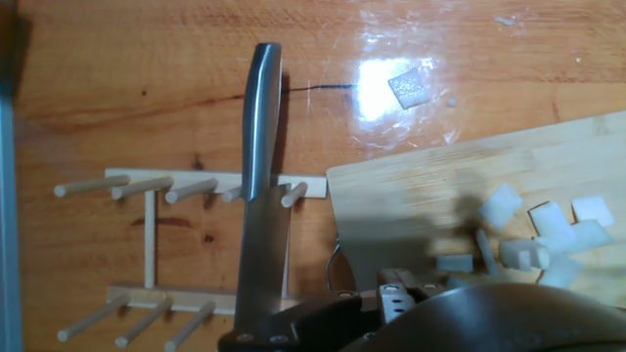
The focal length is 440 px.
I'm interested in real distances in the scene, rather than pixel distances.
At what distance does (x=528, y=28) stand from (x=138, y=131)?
377 mm

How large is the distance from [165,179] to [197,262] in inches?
3.63

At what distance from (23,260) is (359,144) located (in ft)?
1.193

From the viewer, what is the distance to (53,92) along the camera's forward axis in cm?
44.2

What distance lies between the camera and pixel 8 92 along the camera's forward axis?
446mm

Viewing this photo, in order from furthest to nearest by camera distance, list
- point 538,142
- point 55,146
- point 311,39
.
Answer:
1. point 55,146
2. point 311,39
3. point 538,142

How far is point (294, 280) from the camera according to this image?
1.414 ft

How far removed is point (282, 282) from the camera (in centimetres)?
41.8

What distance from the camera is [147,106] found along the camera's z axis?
43.4 centimetres

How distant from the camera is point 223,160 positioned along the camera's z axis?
43.1 centimetres

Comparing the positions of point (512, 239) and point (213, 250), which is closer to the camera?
point (512, 239)

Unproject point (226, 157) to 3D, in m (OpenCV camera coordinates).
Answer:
(-0.090, -0.019, 0.430)

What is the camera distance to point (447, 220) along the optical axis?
0.396 meters

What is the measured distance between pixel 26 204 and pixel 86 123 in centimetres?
10.6

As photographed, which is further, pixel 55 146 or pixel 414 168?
pixel 55 146

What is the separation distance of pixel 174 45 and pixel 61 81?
12.2cm

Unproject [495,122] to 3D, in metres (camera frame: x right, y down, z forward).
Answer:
(0.160, -0.050, 0.404)

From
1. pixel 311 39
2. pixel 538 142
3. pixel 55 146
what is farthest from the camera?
pixel 55 146

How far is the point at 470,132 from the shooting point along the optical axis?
16.00 inches

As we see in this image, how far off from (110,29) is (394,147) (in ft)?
0.979

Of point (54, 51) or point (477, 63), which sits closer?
point (477, 63)

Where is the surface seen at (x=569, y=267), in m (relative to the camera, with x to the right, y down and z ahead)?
(0.212, 0.076, 0.377)

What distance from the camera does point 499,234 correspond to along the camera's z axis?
39.2 centimetres
